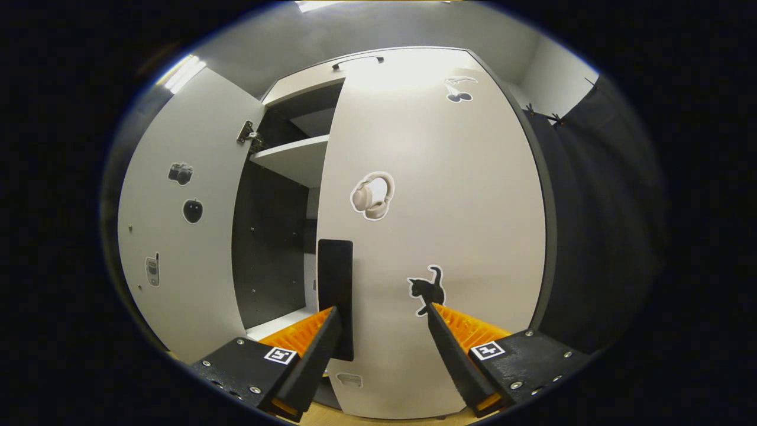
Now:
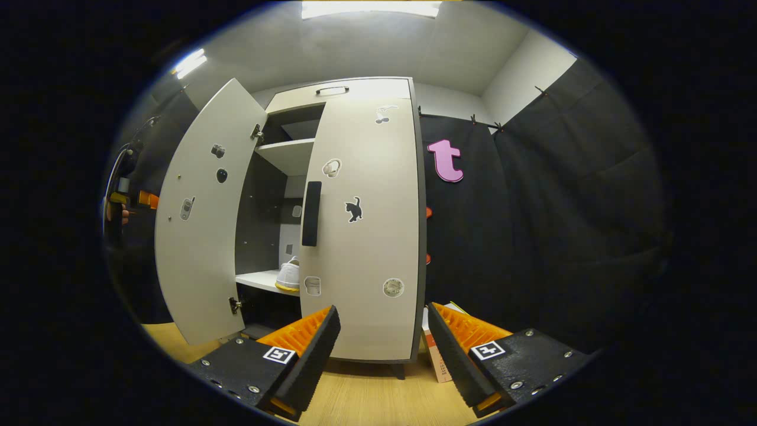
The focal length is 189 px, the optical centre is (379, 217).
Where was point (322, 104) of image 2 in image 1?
[339, 81]
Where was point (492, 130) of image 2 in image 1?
[551, 122]
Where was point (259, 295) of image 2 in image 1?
hidden
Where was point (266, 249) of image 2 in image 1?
[287, 289]
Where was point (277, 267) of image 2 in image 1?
[302, 308]
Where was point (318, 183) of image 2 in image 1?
[344, 241]
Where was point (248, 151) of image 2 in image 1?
[235, 164]
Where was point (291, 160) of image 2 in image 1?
[307, 166]
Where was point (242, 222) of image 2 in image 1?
[242, 265]
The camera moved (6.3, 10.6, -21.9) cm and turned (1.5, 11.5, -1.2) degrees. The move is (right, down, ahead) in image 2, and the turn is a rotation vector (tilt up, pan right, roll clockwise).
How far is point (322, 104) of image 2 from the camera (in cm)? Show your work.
Match in image 1: (339, 81)
Lens distortion: too large to triangulate
Depth ≈ 49.9 cm
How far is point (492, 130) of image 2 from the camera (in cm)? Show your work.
Match in image 1: (551, 122)
Lens distortion: too large to triangulate
Depth ≈ 102.9 cm
